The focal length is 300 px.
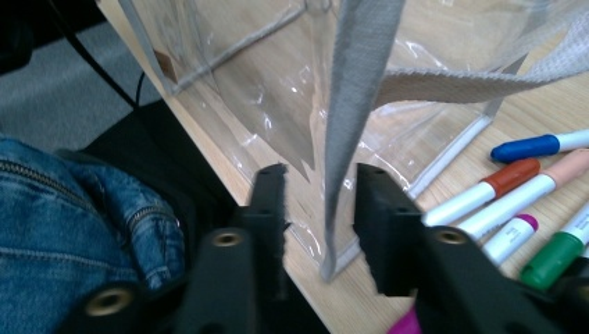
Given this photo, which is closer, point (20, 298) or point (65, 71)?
point (20, 298)

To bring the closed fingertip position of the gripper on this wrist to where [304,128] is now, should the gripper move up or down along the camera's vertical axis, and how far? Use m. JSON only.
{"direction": "up", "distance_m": 0.041}

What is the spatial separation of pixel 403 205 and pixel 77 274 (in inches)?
8.01

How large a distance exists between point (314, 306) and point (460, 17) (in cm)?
34.0

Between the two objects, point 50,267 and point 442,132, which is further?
point 442,132

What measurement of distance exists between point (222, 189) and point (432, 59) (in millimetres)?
245

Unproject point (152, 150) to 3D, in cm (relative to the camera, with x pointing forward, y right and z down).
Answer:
(29.8, -14.0, -1.6)

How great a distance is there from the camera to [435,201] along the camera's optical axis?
23.1cm

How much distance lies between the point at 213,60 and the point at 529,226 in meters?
0.321

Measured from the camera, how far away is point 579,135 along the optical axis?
0.232 m

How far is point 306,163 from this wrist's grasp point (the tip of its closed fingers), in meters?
0.145

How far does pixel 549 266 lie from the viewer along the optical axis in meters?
0.188

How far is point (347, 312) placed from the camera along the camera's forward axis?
0.197 meters

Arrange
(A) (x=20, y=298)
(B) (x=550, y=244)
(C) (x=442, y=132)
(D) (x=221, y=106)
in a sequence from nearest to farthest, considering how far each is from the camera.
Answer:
(A) (x=20, y=298) → (B) (x=550, y=244) → (C) (x=442, y=132) → (D) (x=221, y=106)

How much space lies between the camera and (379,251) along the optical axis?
7.6 centimetres

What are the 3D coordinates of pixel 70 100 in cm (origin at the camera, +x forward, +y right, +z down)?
(129.5, -96.8, -28.5)

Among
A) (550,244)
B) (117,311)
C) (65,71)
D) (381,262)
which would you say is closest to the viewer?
(117,311)

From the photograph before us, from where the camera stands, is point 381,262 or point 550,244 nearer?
point 381,262

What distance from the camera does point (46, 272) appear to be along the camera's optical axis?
0.564ft

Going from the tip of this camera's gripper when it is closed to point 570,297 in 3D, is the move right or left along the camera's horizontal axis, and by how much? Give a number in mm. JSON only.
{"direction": "right", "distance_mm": 42}

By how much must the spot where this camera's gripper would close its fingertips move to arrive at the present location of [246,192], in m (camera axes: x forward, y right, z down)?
(0.134, -0.047, 0.014)

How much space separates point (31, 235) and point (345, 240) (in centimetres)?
19.8

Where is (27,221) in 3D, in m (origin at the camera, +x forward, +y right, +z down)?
(0.180, -0.160, 0.033)

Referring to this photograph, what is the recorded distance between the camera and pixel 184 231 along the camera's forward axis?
0.840 ft

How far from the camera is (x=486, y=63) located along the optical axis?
29.8cm

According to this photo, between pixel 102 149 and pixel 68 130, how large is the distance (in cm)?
116.6

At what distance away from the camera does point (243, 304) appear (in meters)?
0.049
